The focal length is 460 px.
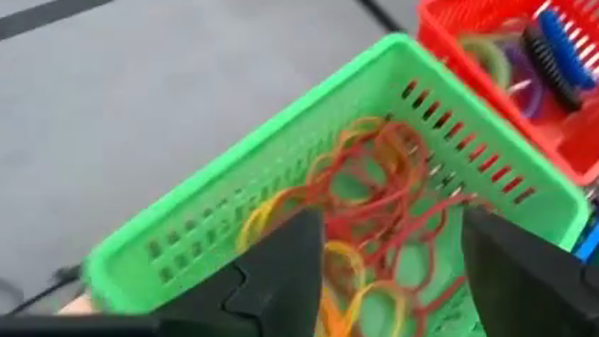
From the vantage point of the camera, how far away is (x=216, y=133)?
1304 millimetres

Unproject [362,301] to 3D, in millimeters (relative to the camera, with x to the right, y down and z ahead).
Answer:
(28, 57, 197)

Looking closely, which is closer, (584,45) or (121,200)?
(584,45)

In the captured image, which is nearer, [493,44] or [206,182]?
[206,182]

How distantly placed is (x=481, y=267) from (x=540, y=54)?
0.21 m

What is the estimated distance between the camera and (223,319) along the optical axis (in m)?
0.06

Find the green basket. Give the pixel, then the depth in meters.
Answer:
[213,203], 0.178 meters

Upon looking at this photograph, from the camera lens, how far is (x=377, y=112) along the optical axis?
8.61 inches

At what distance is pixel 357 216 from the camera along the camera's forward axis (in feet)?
0.64

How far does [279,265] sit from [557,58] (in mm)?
252

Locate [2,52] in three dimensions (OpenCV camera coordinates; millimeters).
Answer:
(-789, -311, 1303)

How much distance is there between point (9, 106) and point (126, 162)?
32.7cm

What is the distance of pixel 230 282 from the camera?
0.234 ft

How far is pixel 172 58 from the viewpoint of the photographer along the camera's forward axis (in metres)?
1.39

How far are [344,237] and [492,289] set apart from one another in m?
0.11

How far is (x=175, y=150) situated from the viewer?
1.26m

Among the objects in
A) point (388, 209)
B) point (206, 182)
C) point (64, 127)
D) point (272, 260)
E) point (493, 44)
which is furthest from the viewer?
point (64, 127)

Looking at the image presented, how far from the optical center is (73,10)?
4.617 feet
